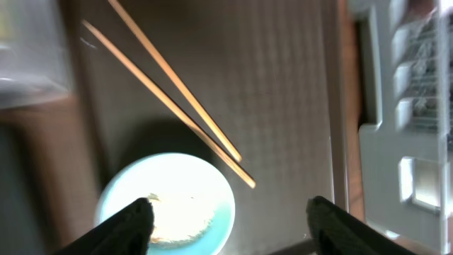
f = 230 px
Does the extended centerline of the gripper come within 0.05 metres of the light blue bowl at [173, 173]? Nope.
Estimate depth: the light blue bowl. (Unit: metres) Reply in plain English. 0.233 metres, roughly.
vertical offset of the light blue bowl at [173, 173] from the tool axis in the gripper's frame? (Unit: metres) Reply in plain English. It's 0.071 metres down.
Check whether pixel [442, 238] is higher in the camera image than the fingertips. Nope.
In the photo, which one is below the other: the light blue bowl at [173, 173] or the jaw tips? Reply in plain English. In the photo, the jaw tips are below the light blue bowl at [173, 173].
